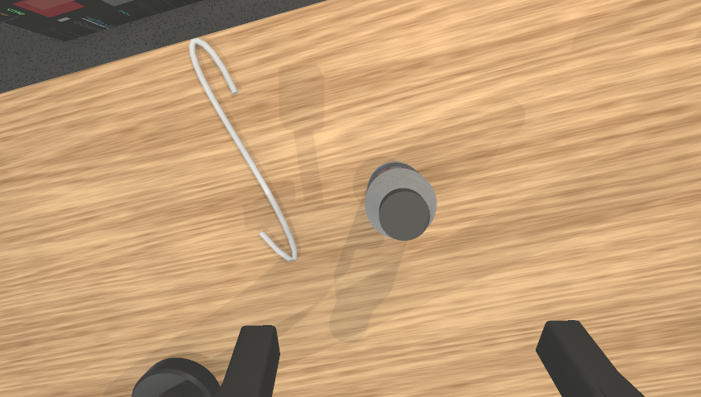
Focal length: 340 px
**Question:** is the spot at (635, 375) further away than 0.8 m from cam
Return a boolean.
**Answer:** false

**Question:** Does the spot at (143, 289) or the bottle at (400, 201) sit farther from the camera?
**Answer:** the spot at (143, 289)

